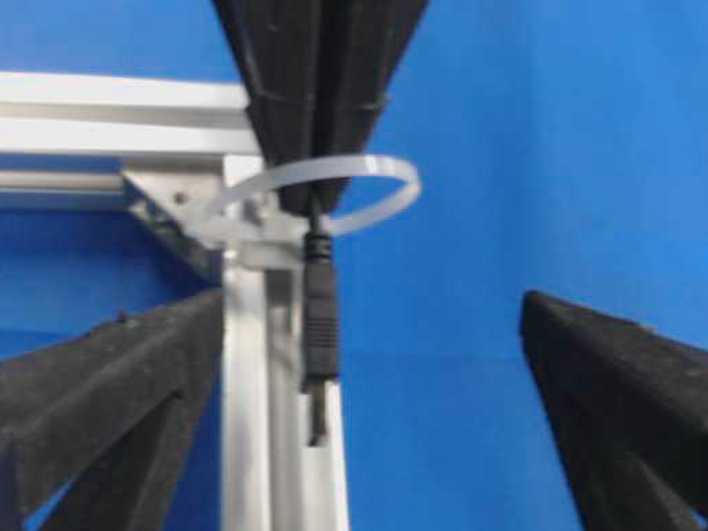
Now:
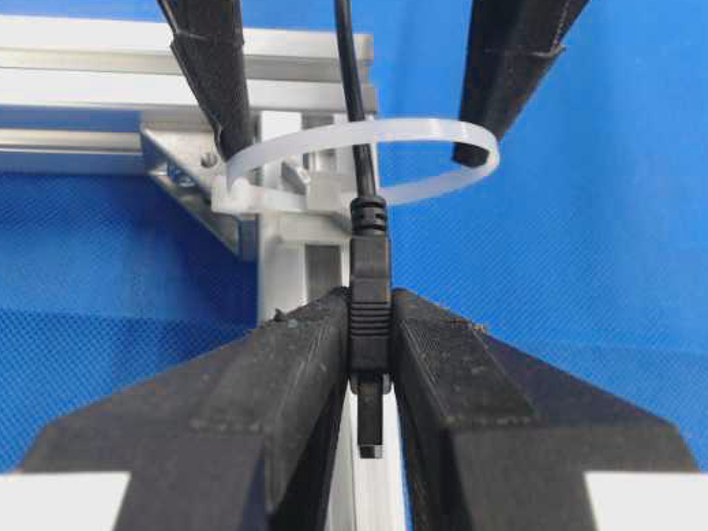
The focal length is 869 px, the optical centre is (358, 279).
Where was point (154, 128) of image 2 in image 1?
[134, 171]
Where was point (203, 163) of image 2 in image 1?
[177, 200]
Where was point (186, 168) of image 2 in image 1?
[161, 205]
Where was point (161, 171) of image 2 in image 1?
[139, 208]
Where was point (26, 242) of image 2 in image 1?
[18, 269]
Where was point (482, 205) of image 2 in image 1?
[423, 237]
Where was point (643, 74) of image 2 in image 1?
[569, 122]
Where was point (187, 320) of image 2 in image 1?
hidden
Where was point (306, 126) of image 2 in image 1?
[266, 168]
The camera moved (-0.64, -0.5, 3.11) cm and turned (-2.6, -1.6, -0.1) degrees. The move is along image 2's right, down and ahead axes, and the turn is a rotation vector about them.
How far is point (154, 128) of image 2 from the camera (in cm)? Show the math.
In image 1: (134, 171)
Lens distortion: small
With the camera's turn undone = (134, 171) rotated by (2.6, 1.6, 0.1) degrees = (159, 131)
Parallax in x = 159 - 154 = 5 px, too small to triangulate
Depth ≈ 21.9 cm
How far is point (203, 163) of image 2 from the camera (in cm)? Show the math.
In image 1: (177, 200)
Lens distortion: small
With the camera's turn undone = (177, 200) rotated by (2.6, 1.6, 0.1) degrees = (201, 160)
Parallax in y = 160 - 163 = -3 px, too small to triangulate
Depth ≈ 21.4 cm
